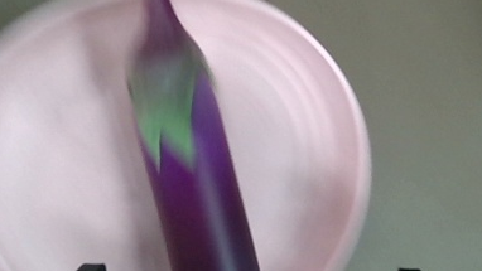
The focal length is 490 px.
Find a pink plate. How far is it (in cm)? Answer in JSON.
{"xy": [33, 188], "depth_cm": 21.4}
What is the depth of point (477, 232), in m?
0.347
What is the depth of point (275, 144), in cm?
25.9
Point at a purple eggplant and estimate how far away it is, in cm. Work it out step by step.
Location: (182, 134)
Opposite edges: (157, 202), (237, 185)
Size in the image = sqrt((237 - 157)^2 + (202 - 185)^2) = 82 px
Physical size: about 3.4 cm
Depth = focal length * physical size / size in the image = 490 * 3.4 / 82 = 20.3 cm
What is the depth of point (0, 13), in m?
0.199
